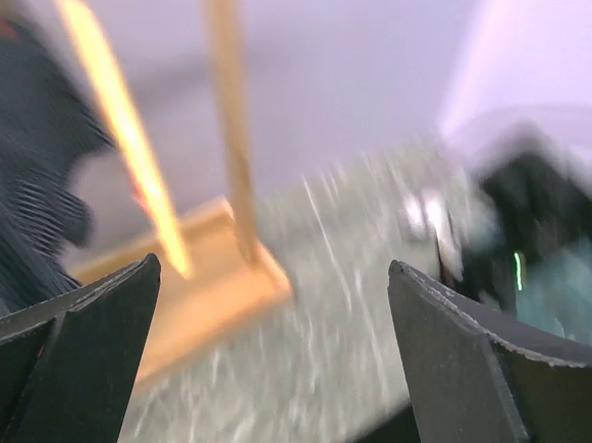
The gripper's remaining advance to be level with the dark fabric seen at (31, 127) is 10.2 in.
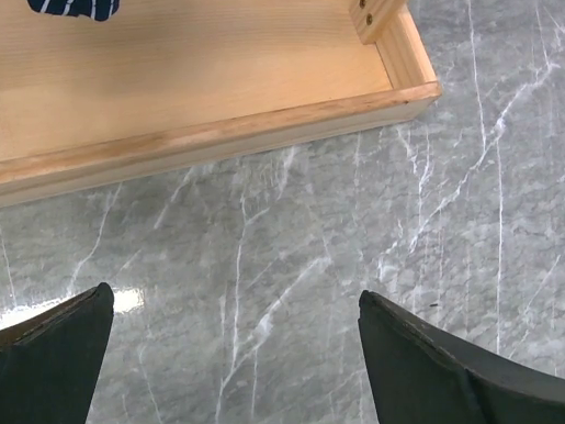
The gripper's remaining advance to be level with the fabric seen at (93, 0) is 3.0 in.
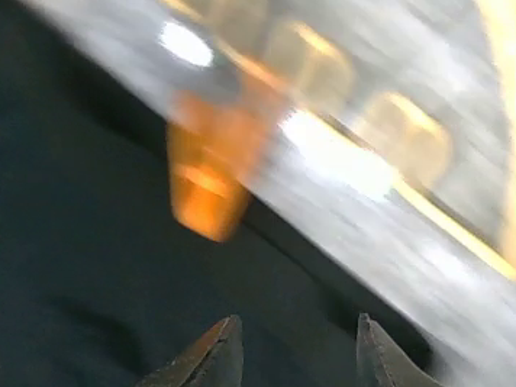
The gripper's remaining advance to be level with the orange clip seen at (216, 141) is 4.7 in.
